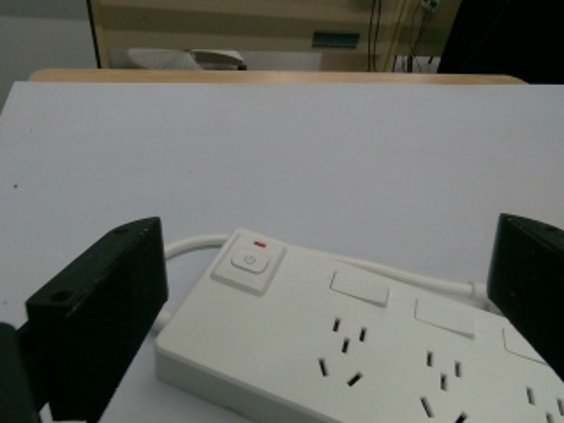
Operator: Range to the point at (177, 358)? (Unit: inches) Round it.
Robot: About 6 inches.
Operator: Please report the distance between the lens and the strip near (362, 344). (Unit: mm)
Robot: About 173 millimetres.
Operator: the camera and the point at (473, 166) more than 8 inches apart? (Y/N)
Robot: Y.
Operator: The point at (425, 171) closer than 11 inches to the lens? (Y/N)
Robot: N.
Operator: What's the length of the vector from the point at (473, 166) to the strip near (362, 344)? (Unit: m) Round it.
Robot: About 0.27 metres.
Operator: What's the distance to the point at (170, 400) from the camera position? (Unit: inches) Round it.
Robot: About 7 inches.
